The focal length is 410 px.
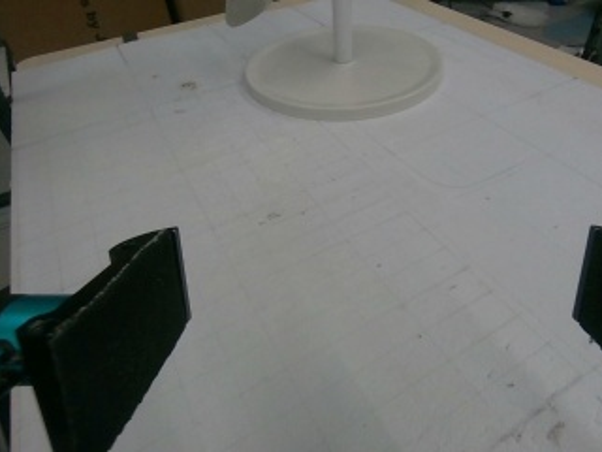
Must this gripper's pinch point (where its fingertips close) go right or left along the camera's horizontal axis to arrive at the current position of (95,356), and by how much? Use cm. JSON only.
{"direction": "left", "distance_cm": 5.1}

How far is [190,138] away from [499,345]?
0.294 meters

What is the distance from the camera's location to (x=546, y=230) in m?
0.246

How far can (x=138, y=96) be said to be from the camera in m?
0.440

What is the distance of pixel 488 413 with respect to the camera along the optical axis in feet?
0.572

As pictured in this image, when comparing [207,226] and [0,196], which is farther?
[0,196]

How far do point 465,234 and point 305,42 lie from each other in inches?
13.11

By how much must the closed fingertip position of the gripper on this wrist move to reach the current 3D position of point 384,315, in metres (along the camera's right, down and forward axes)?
(0.027, 0.042, 0.106)

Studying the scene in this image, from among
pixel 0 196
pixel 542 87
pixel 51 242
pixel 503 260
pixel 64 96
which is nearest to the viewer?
pixel 503 260

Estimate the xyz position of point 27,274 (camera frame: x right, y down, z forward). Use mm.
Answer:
(-171, 30, 271)

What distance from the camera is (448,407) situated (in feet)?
0.587

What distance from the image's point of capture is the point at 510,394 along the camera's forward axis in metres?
0.179

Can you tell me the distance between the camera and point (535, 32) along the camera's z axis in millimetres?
2080

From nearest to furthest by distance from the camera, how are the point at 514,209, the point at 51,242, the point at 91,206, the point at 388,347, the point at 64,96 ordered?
the point at 388,347
the point at 514,209
the point at 51,242
the point at 91,206
the point at 64,96

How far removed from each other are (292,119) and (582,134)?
0.806ft

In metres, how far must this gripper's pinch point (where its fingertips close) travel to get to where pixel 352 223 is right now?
0.160

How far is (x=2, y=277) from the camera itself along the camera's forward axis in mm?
1176

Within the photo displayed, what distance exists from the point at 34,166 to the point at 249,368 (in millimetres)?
279

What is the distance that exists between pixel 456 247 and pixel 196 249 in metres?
0.164

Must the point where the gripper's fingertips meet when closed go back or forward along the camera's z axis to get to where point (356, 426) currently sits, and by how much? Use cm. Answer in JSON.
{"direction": "forward", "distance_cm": 6.7}

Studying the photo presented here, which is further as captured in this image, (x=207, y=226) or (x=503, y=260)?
(x=207, y=226)

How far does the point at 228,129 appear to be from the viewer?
14.74 inches

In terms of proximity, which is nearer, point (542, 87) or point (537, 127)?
point (537, 127)

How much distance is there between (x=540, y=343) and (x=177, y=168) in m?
0.281

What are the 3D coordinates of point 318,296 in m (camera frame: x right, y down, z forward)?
(0.011, 0.040, 0.231)

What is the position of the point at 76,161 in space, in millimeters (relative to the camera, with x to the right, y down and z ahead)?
(-189, -55, 362)

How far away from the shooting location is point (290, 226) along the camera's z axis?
274mm
